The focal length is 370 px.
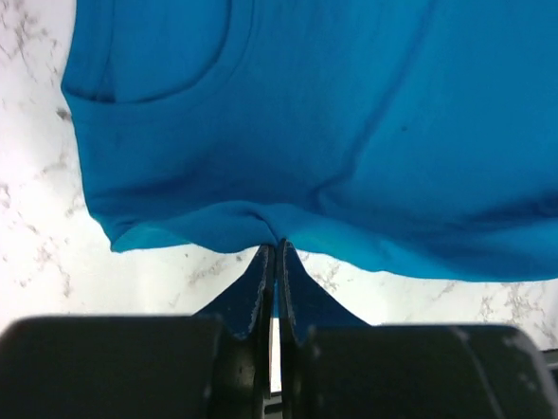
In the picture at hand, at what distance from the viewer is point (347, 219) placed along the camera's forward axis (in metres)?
0.325

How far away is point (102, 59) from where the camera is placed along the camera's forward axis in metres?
0.239

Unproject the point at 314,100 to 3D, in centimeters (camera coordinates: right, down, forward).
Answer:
(2.7, -8.4, 28.6)

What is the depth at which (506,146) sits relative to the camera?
347 millimetres

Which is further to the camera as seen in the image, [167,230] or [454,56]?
[454,56]

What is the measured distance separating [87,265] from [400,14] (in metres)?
0.312

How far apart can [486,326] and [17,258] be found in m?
0.328

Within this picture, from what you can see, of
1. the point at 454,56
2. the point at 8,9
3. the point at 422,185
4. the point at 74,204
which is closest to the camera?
the point at 8,9

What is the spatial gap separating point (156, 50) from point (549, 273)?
43.7 cm

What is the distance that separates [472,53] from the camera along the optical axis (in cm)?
30.4

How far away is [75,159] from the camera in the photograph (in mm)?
263

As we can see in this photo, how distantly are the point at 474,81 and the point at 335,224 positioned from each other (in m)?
0.170

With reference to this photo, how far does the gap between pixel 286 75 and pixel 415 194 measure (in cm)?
16.0

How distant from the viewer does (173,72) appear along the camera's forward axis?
0.253 metres

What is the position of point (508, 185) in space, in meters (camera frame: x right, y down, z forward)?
(0.226, -0.024, 0.362)

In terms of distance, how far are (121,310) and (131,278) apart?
1.28 inches

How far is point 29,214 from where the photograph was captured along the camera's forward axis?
10.61 inches

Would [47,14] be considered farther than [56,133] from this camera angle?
No

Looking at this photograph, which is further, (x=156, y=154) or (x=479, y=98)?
(x=479, y=98)

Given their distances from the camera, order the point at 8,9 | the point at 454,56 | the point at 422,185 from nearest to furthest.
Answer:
the point at 8,9, the point at 454,56, the point at 422,185

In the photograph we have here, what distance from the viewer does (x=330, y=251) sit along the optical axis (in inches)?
13.16

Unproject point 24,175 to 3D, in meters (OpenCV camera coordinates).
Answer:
(-0.180, -0.024, 0.259)

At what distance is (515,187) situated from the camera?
1.193 ft
